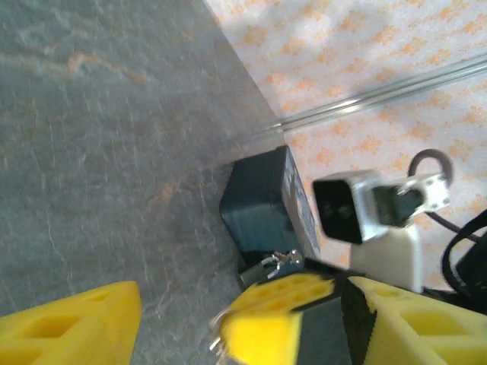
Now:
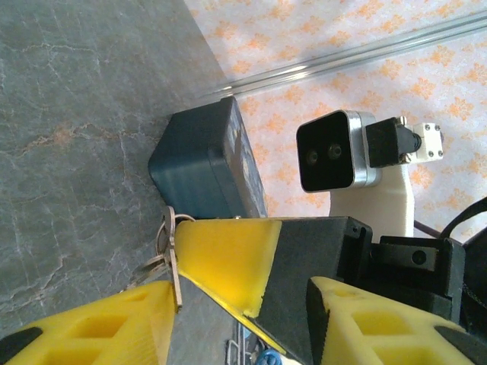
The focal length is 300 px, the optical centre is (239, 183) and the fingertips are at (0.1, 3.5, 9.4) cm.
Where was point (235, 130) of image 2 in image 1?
[290, 175]
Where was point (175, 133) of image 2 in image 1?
[239, 179]
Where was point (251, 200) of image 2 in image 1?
[305, 235]
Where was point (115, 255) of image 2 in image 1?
[199, 282]
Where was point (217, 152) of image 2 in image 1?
[276, 197]
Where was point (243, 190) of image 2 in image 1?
[298, 228]
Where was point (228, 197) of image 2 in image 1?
[285, 234]
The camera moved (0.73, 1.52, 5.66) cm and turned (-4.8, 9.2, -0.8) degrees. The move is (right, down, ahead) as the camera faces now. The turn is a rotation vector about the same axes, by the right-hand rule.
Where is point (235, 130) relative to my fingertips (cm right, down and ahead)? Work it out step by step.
In image 1: (290, 175)
Lens distortion: small
Without the rotation = (290, 175) rotated by (4.8, -9.2, 0.8) degrees = (242, 150)
Parallax in y = 150 - 130 = 20 px
Pixels from centre = 150 - 183 = -33 px
Depth = (focal length * move down - pixels from centre * move ahead) / parallax = (300 * 1.52 - (-33) * 5.66) / 20 = (456 - (-186.78)) / 20 = 642.78 / 20 = 32.1 cm
Right of the camera = (x - centre x) * depth / focal length = (235 - 239) * 32.1 / 300 = -0.4 cm
Down from the camera = (y - centre y) * depth / focal length = (130 - 183) * 32.1 / 300 = -5.7 cm
Offset = (right, down, depth) - fingertips = (-0.4, -5.7, 32.1) - (0.1, 3.5, 9.4) = (-0.5, -9.2, 22.7) cm
Between the fingers? no
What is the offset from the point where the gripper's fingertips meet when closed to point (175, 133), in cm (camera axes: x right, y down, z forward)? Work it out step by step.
In image 1: (239, 179)
Lens distortion: small
Without the rotation = (239, 179) rotated by (4.8, -9.2, 0.8) degrees = (191, 153)
Parallax in y = 153 - 133 = 20 px
Pixels from centre = 153 - 183 = -30 px
Depth = (focal length * move down - pixels from centre * move ahead) / parallax = (300 * 1.52 - (-30) * 5.66) / 20 = (456 - (-169.8)) / 20 = 625.8 / 20 = 31.3 cm
Right of the camera = (x - centre x) * depth / focal length = (175 - 239) * 31.3 / 300 = -6.7 cm
Down from the camera = (y - centre y) * depth / focal length = (133 - 183) * 31.3 / 300 = -5.2 cm
Offset = (right, down, depth) - fingertips = (-6.7, -5.2, 31.3) - (0.1, 3.5, 9.4) = (-6.8, -8.7, 21.9) cm
Between the fingers? no
